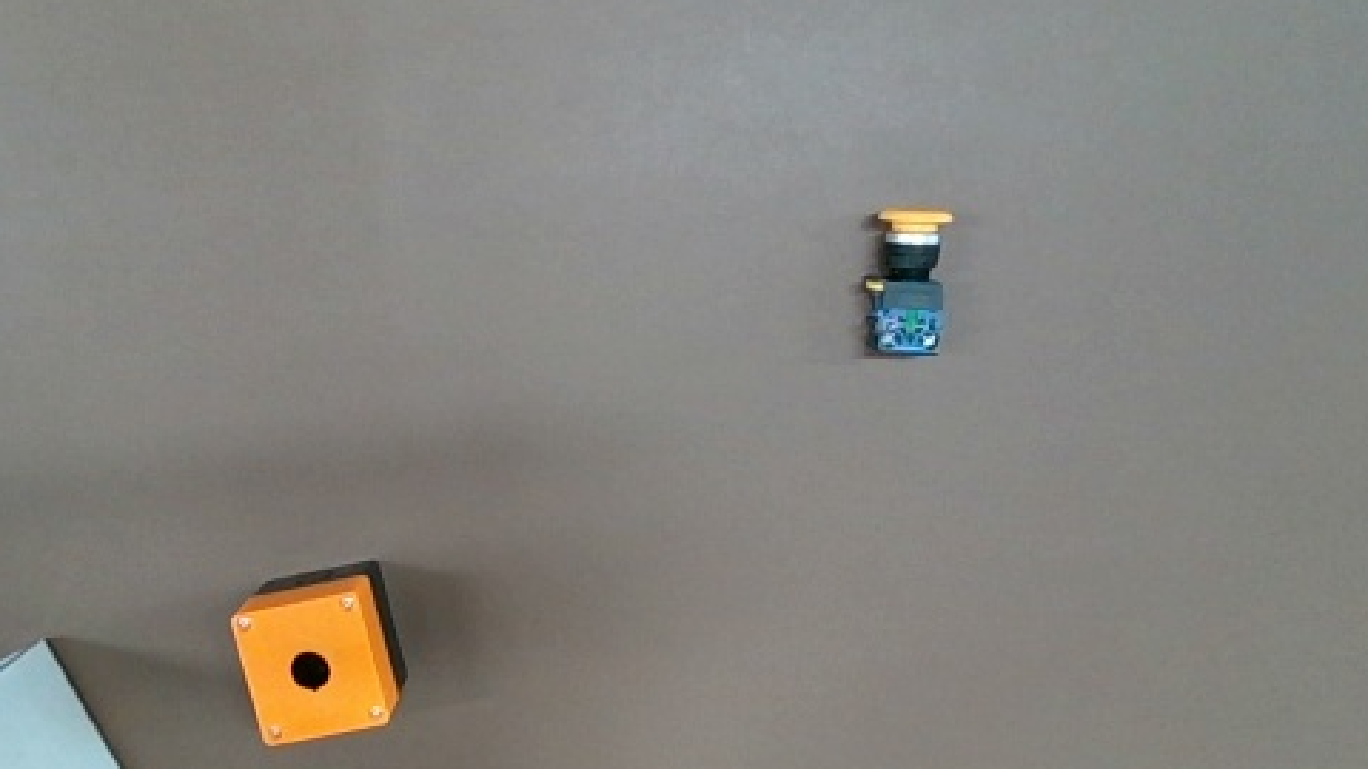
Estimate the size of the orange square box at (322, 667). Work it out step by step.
True size: about 8.8 cm
Edges: (301, 577), (338, 732)
Size in the image = sqrt((338 - 301)^2 + (732 - 577)^2) = 159 px
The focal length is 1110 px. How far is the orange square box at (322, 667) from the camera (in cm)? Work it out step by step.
Depth = focal length * true size / size in the image = 1110 * 8.8 / 159 = 61.4 cm
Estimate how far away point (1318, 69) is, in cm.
58.7
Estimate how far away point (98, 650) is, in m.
0.66
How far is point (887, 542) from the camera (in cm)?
63.9
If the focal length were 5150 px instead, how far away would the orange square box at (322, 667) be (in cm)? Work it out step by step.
Depth = focal length * true size / size in the image = 5150 * 8.8 / 159 = 285.0 cm
